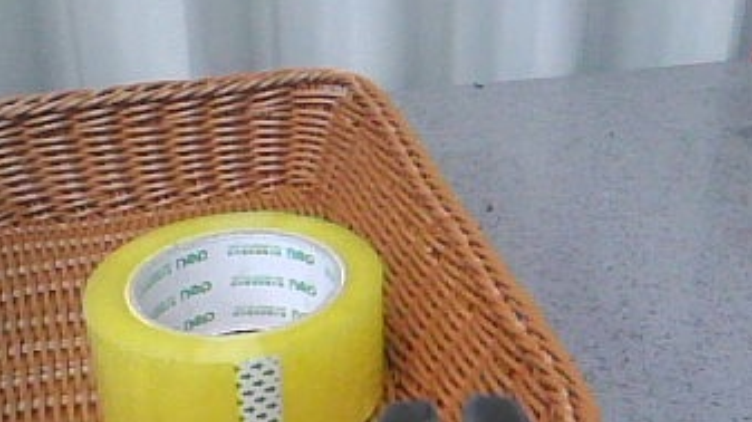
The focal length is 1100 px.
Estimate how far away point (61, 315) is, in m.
0.475
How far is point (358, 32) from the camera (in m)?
0.768
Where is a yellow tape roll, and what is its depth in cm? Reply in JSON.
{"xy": [248, 380], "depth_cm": 37.4}
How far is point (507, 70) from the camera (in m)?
0.821
